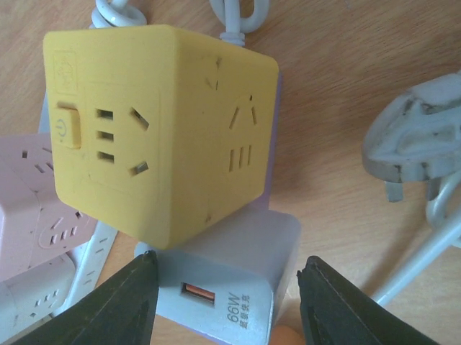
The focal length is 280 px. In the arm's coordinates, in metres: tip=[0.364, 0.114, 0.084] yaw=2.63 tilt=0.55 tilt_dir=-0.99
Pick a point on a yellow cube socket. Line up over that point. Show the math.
Yellow cube socket: pixel (158, 129)
Going straight down, the gripper lands at: (230, 270)
Error right in the image ≈ -0.009 m
Error up in the image ≈ 0.048 m
Image right, in the arm's axes = (cos(yaw), sin(yaw)) = (cos(2.63), sin(2.63)) = (-0.872, 0.490)
Image up, in the arm's axes = (-sin(yaw), cos(yaw)) = (-0.490, -0.872)
Move = error right × image right + error up × image up = -0.009 × (-0.872, 0.490) + 0.048 × (-0.490, -0.872) = (-0.016, -0.046) m
New position = tip + move = (0.364, 0.114) + (-0.016, -0.046) = (0.348, 0.068) m
Length of the move = √((-0.016)² + (-0.046)²) = 0.049 m
Lined up already (within 0.02 m)? 0.049 ≥ 0.02, so no
